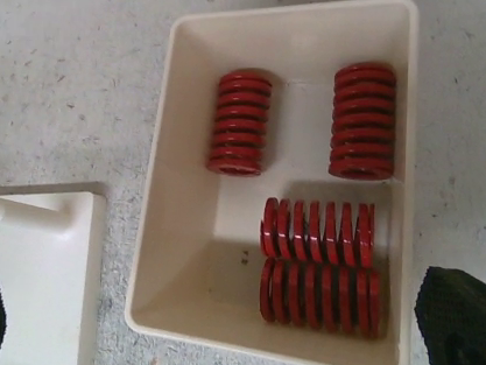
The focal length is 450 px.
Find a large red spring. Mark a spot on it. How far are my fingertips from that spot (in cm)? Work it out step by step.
Where the fingertips would meet: at (201, 296), depth ≈ 9.6 cm
Large red spring: at (361, 142), depth ≈ 21.3 cm
Ahead = object depth - fingertip depth = 21.3 - 9.6 = 11.7 cm
Right of the fingertips ≈ 7.7 cm
Down from the fingertips ≈ -3.2 cm
Straight-line distance = √(ahead² + right² + down²) = √(11.7² + 7.7² + (-3.2)²) = 14.4 cm
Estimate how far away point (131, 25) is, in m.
0.320
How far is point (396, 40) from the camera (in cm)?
19.8
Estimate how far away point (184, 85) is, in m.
0.224
